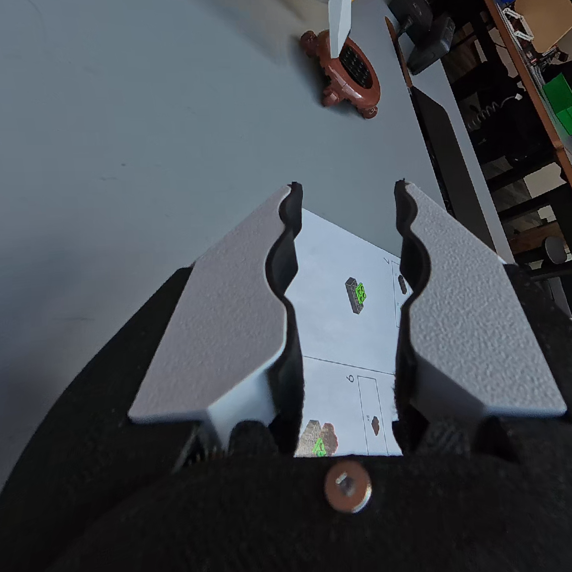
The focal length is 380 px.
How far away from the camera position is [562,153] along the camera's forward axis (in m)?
1.275

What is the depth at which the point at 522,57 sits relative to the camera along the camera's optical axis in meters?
1.403

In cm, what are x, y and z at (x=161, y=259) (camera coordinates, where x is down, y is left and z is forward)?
(-1.5, 5.4, 18.8)

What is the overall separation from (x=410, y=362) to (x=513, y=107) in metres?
1.848

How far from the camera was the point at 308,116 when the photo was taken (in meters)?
0.290

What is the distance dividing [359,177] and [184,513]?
29.3cm

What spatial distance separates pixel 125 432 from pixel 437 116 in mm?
545

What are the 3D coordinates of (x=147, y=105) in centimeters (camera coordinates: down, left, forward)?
(-9.7, 7.1, 20.3)

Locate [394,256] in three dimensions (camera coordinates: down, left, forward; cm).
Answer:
(-2.7, -9.3, 31.1)

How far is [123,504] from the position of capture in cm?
5.9

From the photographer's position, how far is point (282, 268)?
0.347ft

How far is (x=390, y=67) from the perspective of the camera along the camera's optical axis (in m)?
0.428

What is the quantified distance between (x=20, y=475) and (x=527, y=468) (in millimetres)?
73

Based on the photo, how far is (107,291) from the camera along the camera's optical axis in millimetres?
172

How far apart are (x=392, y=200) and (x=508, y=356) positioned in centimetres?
29.0

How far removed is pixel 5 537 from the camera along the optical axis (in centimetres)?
6.3

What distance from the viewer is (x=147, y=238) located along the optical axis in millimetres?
187

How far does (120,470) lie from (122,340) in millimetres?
26
